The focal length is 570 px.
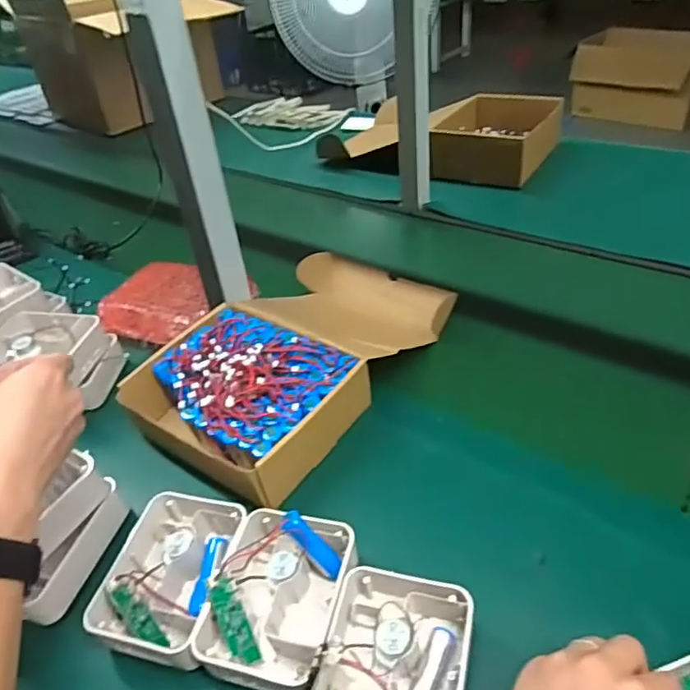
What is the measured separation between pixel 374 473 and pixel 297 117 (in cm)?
109.9

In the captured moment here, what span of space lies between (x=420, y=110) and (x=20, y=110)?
1445 mm

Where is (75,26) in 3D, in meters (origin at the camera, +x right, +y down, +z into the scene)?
(-0.637, -0.751, 1.350)

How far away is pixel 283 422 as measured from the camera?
0.541 meters

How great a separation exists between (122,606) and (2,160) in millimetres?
1846

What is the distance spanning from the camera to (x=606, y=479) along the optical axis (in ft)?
1.787

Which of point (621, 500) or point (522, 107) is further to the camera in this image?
point (522, 107)

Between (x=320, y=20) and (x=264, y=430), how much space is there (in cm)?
118.4

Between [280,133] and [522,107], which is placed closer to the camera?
[522,107]

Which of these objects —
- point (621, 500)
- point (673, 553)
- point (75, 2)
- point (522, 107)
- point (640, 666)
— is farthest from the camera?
point (75, 2)

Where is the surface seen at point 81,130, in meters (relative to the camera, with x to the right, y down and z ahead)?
(-0.738, -0.602, 1.603)

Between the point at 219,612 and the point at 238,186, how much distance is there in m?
1.248

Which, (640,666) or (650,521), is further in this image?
(650,521)

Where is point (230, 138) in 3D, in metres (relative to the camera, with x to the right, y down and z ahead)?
(-0.237, -0.428, 1.185)

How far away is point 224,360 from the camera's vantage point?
595 millimetres

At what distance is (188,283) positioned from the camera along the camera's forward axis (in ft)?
2.591

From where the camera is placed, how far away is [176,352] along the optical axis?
645mm

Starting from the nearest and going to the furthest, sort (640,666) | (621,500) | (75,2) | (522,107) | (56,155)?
(640,666) < (621,500) < (522,107) < (75,2) < (56,155)

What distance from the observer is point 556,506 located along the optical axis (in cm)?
51.5

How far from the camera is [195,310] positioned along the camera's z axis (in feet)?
2.436

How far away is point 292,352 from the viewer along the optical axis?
61.1cm

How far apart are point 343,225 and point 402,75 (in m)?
0.556

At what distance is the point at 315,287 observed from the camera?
31.57 inches
